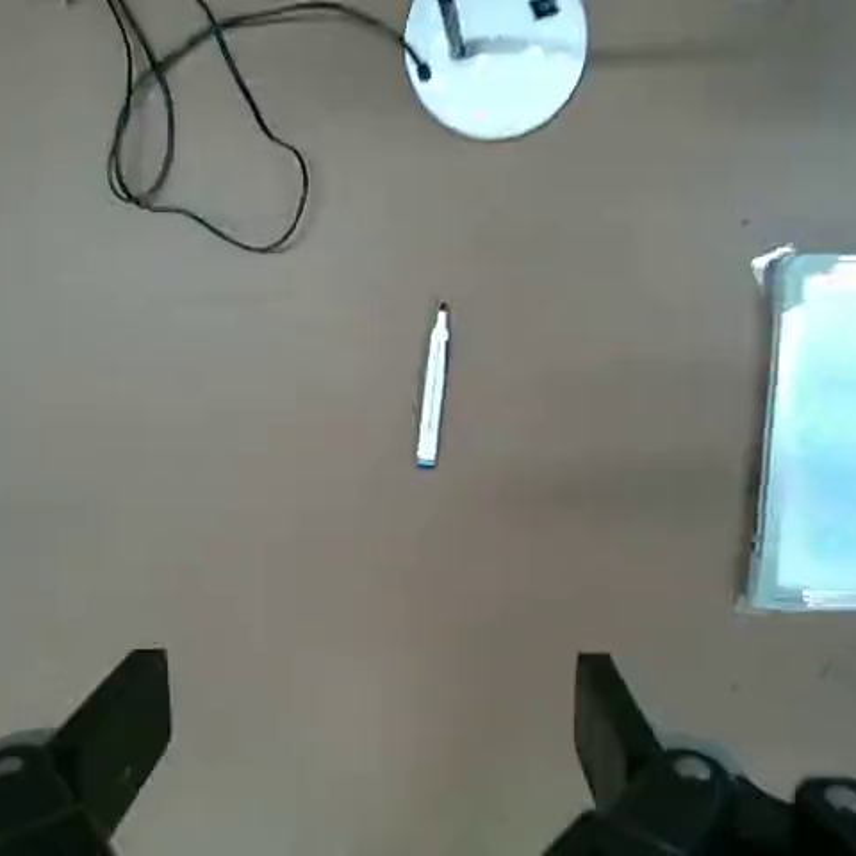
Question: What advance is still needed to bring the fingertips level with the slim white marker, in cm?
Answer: 42.9 centimeters

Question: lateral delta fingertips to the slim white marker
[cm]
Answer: 2.3 centimeters to the right

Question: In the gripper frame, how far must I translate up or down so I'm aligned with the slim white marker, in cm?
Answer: 8.0 centimeters up

